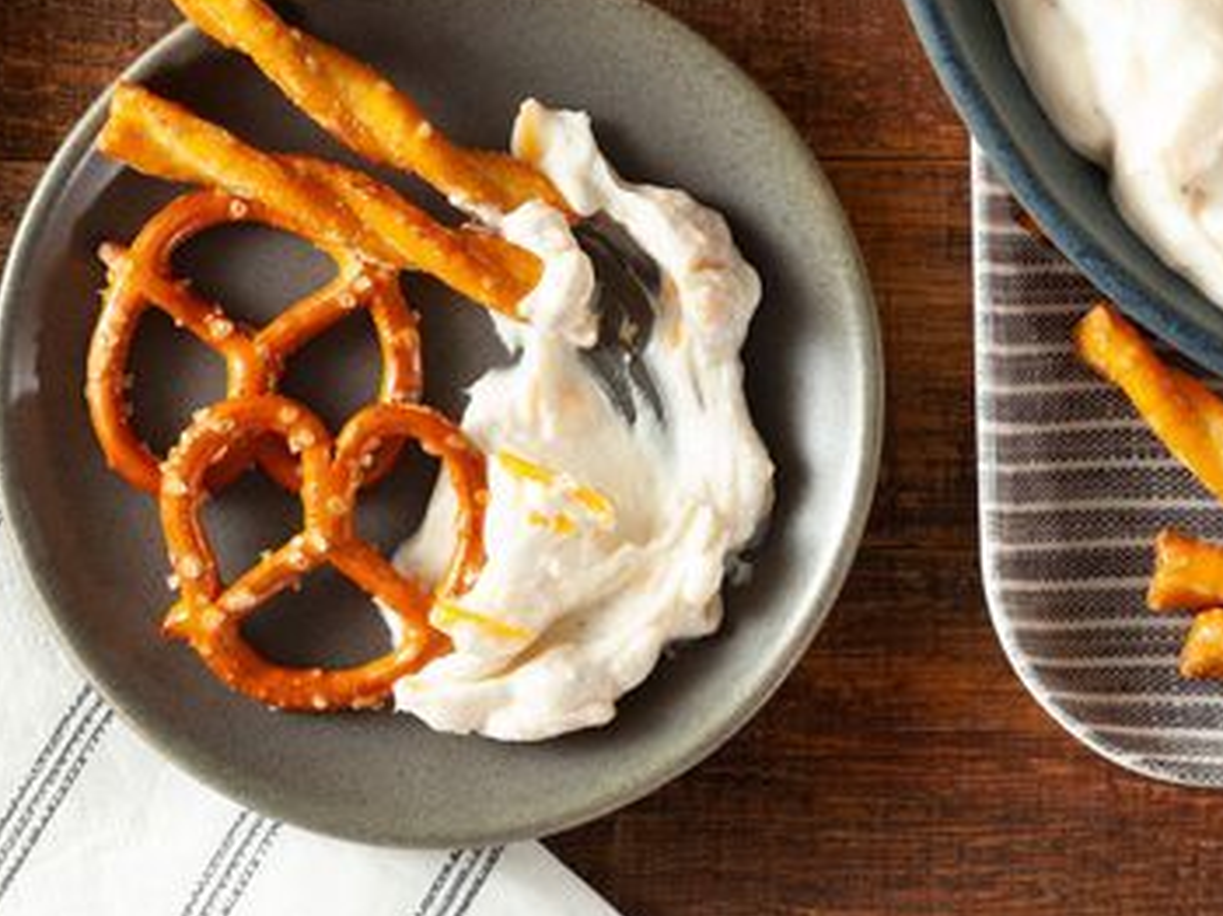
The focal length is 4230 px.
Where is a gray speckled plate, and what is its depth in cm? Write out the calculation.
Location: (249, 270)
Opposite edges: (124, 711), (746, 82)
Apparent span = √((746 - 124)² + (711 - 82)²) = 885 px
Physical span ≈ 15.4 cm
Distance from the camera = focal length × physical span / apparent span = 4230 × 15.4 / 885 = 73.6 cm
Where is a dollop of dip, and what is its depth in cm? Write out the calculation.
Location: (599, 473)
Opposite edges: (536, 739), (655, 187)
Apparent span = √((655 - 536)² + (739 - 187)²) = 565 px
Physical span ≈ 9.7 cm
Distance from the camera = focal length × physical span / apparent span = 4230 × 9.7 / 565 = 72.6 cm
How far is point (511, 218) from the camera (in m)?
0.727
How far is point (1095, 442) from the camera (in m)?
0.745
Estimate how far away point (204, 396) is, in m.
0.747
